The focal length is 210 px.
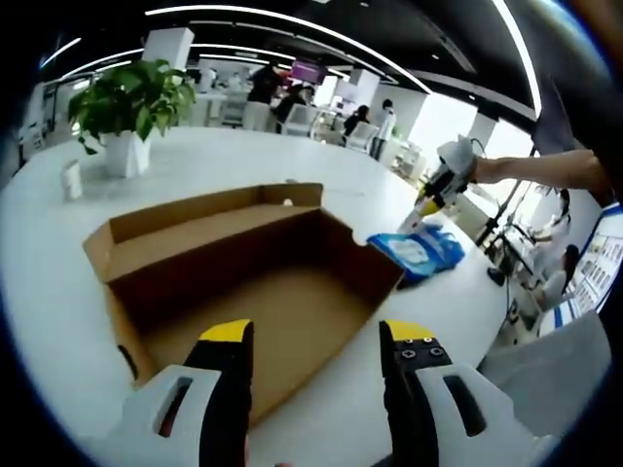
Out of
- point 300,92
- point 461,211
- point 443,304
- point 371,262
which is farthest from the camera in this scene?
point 300,92

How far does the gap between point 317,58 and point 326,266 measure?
7154 millimetres

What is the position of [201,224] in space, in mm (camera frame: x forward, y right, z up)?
(256, -164, 11)

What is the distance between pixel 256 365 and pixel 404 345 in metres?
0.17

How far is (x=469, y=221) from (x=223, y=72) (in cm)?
658.3

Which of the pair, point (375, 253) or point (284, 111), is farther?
point (284, 111)

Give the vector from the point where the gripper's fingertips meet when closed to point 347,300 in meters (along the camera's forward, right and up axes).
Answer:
(0.163, 0.044, -0.049)

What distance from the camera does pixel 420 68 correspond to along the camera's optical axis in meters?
3.38

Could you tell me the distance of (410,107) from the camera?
4760 mm

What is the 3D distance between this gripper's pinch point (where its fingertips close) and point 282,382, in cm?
12.0

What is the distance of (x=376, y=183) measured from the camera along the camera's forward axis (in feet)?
2.60

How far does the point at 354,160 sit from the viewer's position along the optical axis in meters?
1.00

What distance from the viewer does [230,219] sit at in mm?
268

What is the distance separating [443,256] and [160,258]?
1.689ft

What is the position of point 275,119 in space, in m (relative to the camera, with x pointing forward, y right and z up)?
(2.510, -0.590, 1.563)

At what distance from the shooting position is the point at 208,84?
359.6cm

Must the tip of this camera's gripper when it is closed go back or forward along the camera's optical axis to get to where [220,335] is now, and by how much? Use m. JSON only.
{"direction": "back", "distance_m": 0.037}

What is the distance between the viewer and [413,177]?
424.3cm

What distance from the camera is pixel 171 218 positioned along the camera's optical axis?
0.849 feet

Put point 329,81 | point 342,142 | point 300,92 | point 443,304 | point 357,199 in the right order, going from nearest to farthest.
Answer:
1. point 443,304
2. point 357,199
3. point 300,92
4. point 342,142
5. point 329,81

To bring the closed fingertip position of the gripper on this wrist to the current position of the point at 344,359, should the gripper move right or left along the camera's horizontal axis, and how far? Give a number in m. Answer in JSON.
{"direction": "right", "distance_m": 0.033}

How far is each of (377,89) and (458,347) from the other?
292.46 inches

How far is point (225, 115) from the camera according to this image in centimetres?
244.3

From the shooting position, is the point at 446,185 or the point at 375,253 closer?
the point at 375,253

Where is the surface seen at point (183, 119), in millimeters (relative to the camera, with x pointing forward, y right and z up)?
(392, -353, 295)

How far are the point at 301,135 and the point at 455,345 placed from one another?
9.478ft
